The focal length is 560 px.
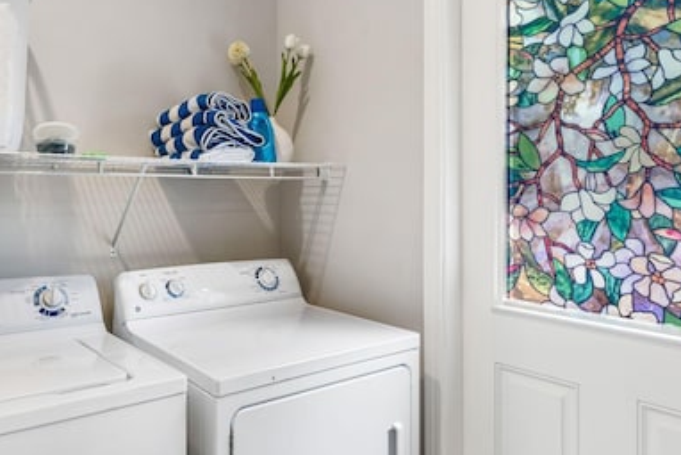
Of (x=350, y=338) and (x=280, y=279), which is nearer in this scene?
(x=350, y=338)

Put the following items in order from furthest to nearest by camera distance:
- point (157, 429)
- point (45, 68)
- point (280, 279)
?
point (280, 279)
point (45, 68)
point (157, 429)

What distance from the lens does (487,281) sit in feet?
5.79

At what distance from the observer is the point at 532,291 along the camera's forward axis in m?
1.70

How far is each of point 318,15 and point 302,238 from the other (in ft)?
2.87

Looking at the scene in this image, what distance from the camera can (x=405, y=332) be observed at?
69.0 inches

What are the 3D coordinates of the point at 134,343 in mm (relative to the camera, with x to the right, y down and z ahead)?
(-621, 349, 1628)

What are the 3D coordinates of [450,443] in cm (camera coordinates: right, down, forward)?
(32, 66, 181)

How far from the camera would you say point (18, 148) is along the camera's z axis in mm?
1507

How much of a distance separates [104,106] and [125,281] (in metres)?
0.62

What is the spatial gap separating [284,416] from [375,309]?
70 cm

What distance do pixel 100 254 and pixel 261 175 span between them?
70cm

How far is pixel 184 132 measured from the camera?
177 cm

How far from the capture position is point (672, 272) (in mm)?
1452

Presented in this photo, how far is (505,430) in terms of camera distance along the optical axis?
1.74 metres

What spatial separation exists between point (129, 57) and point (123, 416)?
128 centimetres

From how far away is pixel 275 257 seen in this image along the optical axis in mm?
2383

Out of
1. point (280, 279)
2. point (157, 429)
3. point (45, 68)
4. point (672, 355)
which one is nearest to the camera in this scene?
point (157, 429)

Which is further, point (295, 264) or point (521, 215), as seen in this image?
point (295, 264)

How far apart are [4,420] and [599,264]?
56.5 inches

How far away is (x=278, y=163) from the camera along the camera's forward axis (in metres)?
1.99

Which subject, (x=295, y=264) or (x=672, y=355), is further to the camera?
(x=295, y=264)

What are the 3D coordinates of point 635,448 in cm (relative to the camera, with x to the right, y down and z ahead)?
(69, 53, 149)
